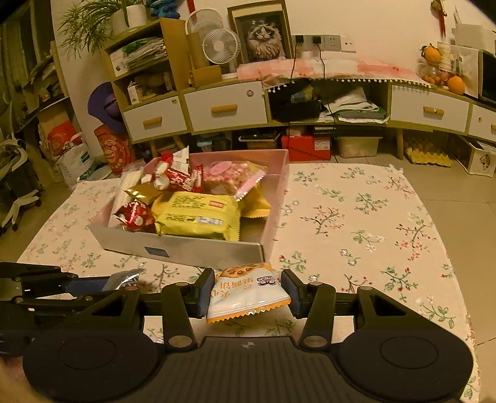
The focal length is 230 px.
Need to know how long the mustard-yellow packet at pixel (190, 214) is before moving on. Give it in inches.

3.2 in

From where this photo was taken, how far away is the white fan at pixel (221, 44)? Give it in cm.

81.9 cm

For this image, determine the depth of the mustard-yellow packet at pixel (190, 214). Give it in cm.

21.9 cm

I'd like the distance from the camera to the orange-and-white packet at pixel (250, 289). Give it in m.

0.119 m

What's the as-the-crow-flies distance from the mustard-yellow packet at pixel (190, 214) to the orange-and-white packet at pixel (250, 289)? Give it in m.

0.123 m

